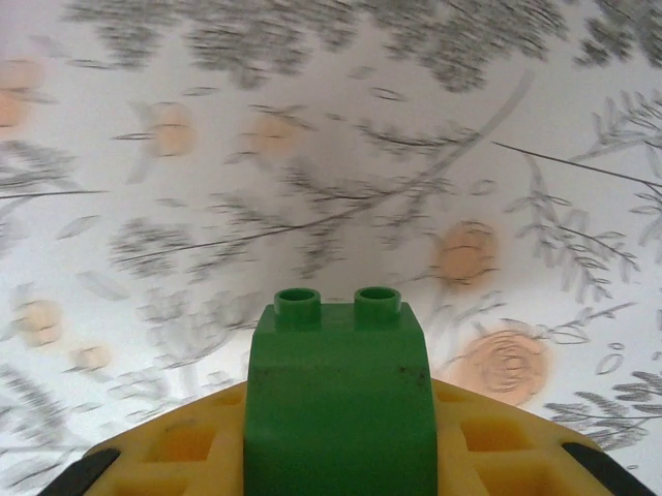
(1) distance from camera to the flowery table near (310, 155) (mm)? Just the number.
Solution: 117
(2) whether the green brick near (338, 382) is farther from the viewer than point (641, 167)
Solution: no
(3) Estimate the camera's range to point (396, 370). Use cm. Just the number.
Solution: 7.4
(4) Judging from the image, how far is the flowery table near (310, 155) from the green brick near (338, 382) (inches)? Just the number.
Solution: 2.7
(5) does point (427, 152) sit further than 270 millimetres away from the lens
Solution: no
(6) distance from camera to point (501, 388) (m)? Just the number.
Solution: 0.127
